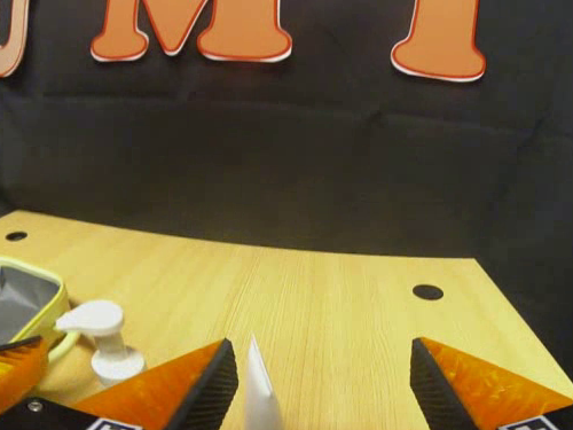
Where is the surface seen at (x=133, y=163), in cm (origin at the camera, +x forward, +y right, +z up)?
(61.6, -27.5, 9.9)

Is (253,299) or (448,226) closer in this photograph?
(253,299)

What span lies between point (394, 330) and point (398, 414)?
157 mm

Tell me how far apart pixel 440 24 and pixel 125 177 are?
2.001ft

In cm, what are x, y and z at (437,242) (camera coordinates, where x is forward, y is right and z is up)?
(63.8, 27.5, -6.2)

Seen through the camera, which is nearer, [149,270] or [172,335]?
[172,335]

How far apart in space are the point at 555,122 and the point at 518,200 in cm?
17.4

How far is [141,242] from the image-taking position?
2.172ft

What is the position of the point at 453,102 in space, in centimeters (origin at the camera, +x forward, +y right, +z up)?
(50.9, 25.9, 19.6)

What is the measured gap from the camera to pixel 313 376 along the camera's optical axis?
0.382 m

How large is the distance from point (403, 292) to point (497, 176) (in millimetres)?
279

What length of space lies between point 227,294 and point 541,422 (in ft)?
1.640

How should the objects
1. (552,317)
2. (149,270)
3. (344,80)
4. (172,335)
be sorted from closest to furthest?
(172,335), (344,80), (149,270), (552,317)

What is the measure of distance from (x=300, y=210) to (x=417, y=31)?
0.384 m

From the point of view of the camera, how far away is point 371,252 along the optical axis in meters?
0.661

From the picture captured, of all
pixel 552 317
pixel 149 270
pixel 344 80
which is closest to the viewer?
pixel 344 80

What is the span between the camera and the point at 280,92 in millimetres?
531

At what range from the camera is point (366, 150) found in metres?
0.565

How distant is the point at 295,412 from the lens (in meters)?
0.330

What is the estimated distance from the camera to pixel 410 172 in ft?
1.888

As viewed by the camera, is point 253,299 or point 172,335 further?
point 253,299

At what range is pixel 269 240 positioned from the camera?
2.184 feet

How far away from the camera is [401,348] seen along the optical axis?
1.402 feet
